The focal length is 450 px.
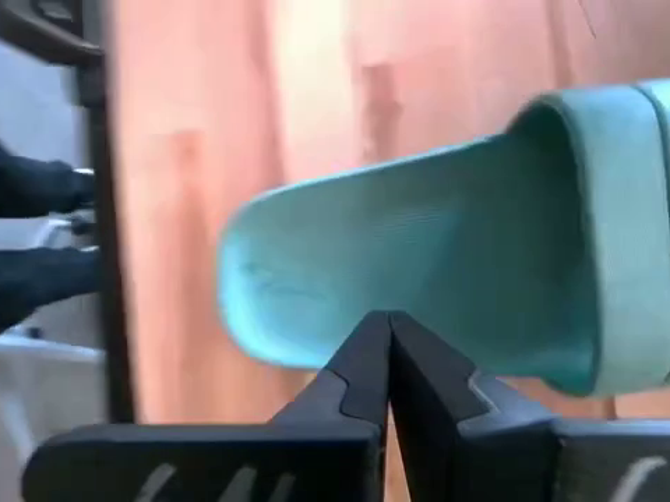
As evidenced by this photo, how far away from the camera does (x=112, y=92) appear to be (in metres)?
0.247

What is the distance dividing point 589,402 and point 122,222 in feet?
0.782

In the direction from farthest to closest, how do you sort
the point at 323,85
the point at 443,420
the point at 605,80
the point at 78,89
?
the point at 78,89
the point at 323,85
the point at 605,80
the point at 443,420

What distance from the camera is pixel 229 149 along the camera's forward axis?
22.8cm

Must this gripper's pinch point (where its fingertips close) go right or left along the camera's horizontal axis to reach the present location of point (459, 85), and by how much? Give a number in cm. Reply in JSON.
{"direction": "right", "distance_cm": 4.2}

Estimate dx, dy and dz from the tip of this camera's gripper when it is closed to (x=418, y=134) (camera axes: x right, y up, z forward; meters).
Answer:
(0.024, 0.071, 0.095)

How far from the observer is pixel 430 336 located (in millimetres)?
89

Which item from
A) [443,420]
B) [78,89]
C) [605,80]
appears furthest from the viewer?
[78,89]

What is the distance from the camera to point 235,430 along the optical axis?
0.036 m

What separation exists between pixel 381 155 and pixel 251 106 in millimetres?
70

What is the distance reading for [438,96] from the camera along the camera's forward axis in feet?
0.660

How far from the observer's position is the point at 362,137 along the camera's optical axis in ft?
0.689

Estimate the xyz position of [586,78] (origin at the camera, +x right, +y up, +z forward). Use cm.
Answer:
(10.5, 7.2, 18.5)

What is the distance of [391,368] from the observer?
0.085m

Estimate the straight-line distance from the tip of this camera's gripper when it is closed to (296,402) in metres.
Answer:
0.048

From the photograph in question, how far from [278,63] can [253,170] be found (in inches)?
2.11

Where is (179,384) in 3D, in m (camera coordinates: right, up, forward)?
(-0.079, -0.068, 0.232)

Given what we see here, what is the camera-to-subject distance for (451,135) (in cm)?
19.9

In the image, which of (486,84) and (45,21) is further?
(45,21)

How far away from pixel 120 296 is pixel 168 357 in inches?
1.66

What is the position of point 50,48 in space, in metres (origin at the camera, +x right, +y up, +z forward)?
(-0.141, 0.101, 0.228)

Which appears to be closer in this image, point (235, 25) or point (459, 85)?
point (459, 85)

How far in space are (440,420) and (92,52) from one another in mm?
263

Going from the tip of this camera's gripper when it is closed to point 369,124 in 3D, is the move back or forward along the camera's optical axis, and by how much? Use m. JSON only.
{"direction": "forward", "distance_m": 0.101}

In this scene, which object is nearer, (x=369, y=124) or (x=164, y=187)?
(x=369, y=124)

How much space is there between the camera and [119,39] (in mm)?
246

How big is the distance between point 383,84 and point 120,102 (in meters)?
0.142
